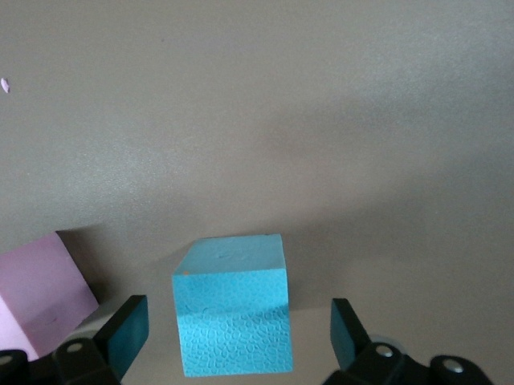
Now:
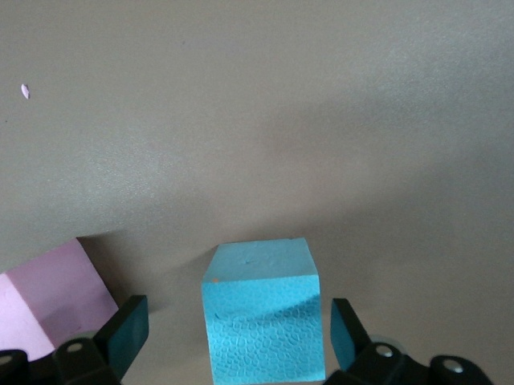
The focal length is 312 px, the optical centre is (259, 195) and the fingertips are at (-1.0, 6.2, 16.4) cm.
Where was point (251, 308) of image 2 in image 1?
[220, 301]
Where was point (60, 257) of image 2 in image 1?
[39, 251]
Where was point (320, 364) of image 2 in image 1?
[287, 356]
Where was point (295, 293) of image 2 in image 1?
[263, 287]
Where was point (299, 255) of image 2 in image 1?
[272, 250]
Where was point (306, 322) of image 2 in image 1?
[274, 314]
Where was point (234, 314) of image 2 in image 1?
[204, 307]
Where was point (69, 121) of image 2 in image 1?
[49, 116]
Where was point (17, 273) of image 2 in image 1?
out of view
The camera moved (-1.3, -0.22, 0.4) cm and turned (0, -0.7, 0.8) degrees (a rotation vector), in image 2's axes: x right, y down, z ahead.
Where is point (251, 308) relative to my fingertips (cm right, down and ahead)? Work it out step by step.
In image 1: (220, 301)
Lens distortion: small
Corrected for the turn = (220, 301) rotated by (0, 0.7, -0.8) degrees = (225, 301)
Parallax in x = 225 - 251 = -26 px
Pixels from centre = 225 - 259 = -34 px
Depth = (focal length * move right - pixels from centre * move ahead) / parallax = (312 * (-1.3) - (-34) * 0.4) / (-26) = (-405.6 - (-13.6)) / (-26) = -392 / (-26) = 15.1 cm
Right of the camera = (x - centre x) * depth / focal length = (251 - 259) * 15.1 / 312 = -0.4 cm
Down from the camera = (y - centre y) * depth / focal length = (308 - 195) * 15.1 / 312 = 5.5 cm
Offset = (right, down, depth) - fingertips = (-0.4, 5.5, 15.1) - (-1.0, 6.2, 16.4) = (0.6, -0.7, -1.3) cm
Between the fingers? yes
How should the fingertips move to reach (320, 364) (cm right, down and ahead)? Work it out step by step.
In image 1: (287, 356)
Lens distortion: small
Corrected for the turn = (287, 356) rotated by (0, 0.7, -0.8) degrees = (293, 356)
Parallax in x = 293 - 320 = -27 px
Pixels from centre = 293 - 259 = 34 px
Depth = (focal length * move right - pixels from centre * move ahead) / parallax = (312 * (-1.3) - 34 * 0.4) / (-27) = (-405.6 - 13.6) / (-27) = -419.2 / (-27) = 15.5 cm
Right of the camera = (x - centre x) * depth / focal length = (320 - 259) * 15.5 / 312 = 3.0 cm
Down from the camera = (y - centre y) * depth / focal length = (364 - 195) * 15.5 / 312 = 8.4 cm
Offset = (right, down, depth) - fingertips = (3.0, 8.4, 15.5) - (-1.0, 6.2, 16.4) = (4.0, 2.2, -0.9) cm
Between the fingers? no
